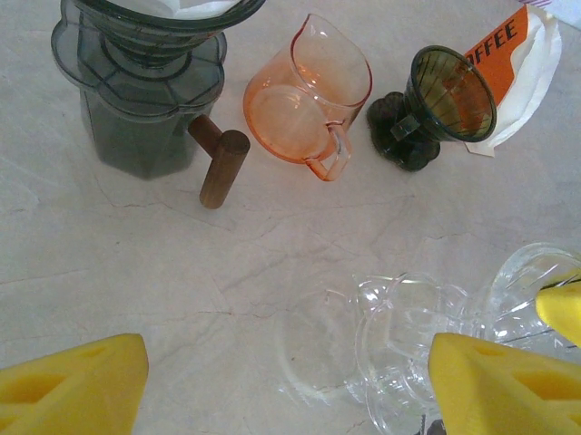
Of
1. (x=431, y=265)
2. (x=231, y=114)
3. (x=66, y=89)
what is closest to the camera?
(x=66, y=89)

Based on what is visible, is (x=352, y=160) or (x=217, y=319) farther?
(x=352, y=160)

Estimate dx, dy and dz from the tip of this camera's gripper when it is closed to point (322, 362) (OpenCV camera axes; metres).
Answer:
(0.030, 0.084, 0.202)

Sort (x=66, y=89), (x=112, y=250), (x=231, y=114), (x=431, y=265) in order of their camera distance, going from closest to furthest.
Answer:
1. (x=112, y=250)
2. (x=66, y=89)
3. (x=231, y=114)
4. (x=431, y=265)

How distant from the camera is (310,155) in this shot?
328mm

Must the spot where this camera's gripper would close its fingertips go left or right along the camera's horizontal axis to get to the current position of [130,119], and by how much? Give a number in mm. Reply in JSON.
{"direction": "left", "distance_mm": 86}

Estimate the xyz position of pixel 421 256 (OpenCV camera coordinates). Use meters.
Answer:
(0.142, 0.039, 0.369)

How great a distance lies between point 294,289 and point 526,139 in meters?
0.44

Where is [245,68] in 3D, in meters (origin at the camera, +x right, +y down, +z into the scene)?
(-0.039, -0.149, 0.352)

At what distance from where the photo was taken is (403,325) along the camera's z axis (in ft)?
1.10

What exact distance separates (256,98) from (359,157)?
4.89 inches

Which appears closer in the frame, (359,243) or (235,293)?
(235,293)

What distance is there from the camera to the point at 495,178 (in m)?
0.46

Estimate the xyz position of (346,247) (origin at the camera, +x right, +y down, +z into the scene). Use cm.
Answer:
(5.8, 2.7, 33.7)

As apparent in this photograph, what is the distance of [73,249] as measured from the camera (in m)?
0.25

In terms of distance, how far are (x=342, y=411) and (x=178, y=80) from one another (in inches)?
10.82

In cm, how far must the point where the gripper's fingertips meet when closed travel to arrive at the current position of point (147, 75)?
17.7

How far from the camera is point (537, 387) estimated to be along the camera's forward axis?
0.07m

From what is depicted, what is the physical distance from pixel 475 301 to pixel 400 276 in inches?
4.11

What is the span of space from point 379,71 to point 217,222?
0.928ft

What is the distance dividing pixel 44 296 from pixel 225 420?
0.495ft

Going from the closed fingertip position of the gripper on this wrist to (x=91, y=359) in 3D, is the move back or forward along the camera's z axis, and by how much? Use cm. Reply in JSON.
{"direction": "back", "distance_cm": 1.8}

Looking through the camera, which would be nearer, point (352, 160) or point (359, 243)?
point (359, 243)

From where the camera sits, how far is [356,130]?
1.266ft

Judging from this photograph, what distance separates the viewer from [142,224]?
0.891ft

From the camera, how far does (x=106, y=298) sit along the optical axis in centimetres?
24.7

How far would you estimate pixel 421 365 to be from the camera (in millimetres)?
326
